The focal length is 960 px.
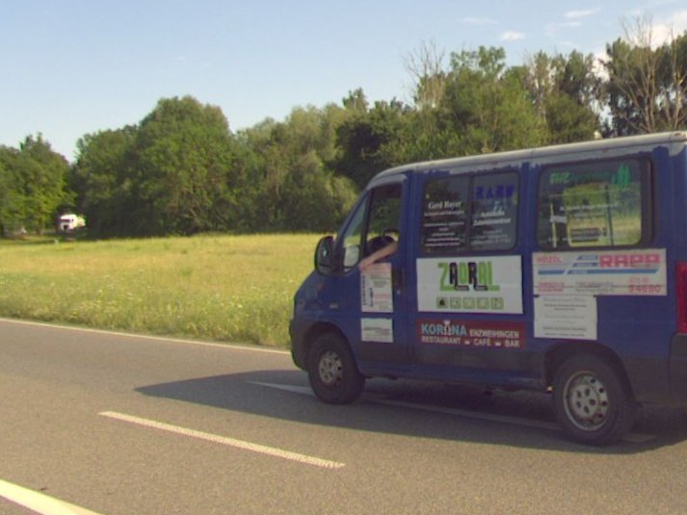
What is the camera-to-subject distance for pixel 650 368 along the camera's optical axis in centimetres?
602

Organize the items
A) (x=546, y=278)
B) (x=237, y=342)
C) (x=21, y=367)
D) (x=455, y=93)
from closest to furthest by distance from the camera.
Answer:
(x=546, y=278) → (x=21, y=367) → (x=237, y=342) → (x=455, y=93)

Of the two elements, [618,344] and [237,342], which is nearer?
[618,344]

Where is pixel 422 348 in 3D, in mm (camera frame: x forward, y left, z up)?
(7723, -659, -714)

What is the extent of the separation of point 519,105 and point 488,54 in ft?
18.9

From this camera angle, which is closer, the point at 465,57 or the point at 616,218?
the point at 616,218

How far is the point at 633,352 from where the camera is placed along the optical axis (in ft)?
20.1

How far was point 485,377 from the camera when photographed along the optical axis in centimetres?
719

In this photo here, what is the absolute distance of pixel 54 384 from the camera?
426 inches

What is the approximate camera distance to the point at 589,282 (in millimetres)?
6377

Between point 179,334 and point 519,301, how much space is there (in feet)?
33.0

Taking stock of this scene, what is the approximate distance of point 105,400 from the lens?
952 cm

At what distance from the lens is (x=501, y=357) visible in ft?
23.2

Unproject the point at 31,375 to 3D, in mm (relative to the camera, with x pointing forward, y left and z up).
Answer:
(11586, 3462, -1299)

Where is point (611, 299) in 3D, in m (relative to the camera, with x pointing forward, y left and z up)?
(6.28, -1.80, -0.28)

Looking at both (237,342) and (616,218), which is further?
(237,342)

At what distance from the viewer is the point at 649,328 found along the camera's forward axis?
19.7 feet

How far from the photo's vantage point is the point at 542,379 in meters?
6.71

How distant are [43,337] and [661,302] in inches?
512

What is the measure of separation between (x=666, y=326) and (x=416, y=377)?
7.88 ft

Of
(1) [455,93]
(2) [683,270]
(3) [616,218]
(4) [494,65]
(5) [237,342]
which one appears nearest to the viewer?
(2) [683,270]

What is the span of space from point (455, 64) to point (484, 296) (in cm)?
6308

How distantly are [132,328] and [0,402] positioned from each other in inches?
299
